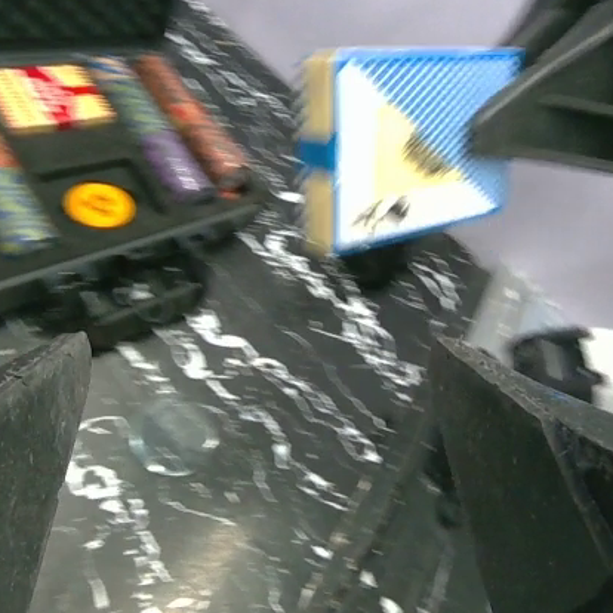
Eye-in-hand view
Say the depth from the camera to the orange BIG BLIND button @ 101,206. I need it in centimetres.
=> From the lens, the orange BIG BLIND button @ 101,206 is about 48.5 centimeters away.
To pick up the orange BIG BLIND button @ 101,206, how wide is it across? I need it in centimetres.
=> A grasp on the orange BIG BLIND button @ 101,206 requires a jaw opening of about 6.0 centimeters.
